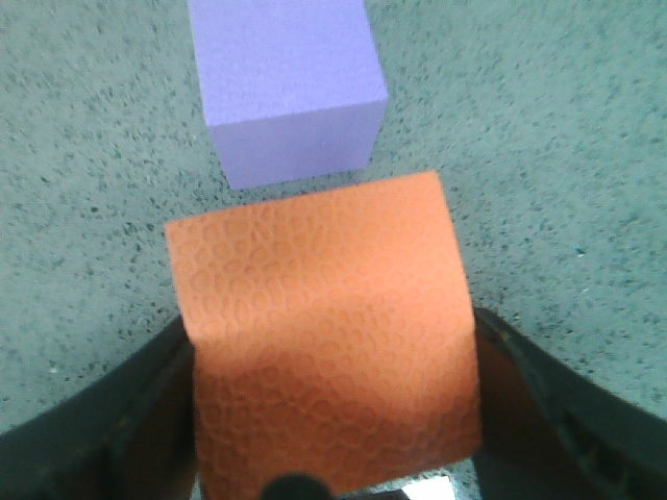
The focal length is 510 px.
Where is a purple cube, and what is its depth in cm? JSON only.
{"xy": [293, 85], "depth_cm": 16.6}
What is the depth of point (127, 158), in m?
0.217
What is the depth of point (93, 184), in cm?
21.3
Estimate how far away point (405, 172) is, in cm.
22.3
